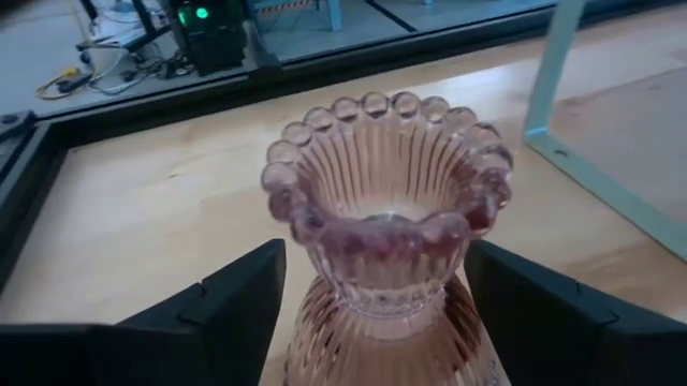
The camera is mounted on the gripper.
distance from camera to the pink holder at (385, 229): 76 mm.
